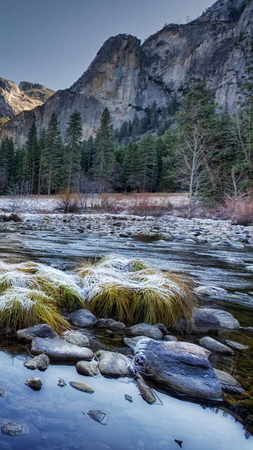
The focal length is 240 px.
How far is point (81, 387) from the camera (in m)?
1.586
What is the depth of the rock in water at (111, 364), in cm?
184.2
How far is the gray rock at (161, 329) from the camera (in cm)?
255.5
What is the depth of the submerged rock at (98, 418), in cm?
135.5
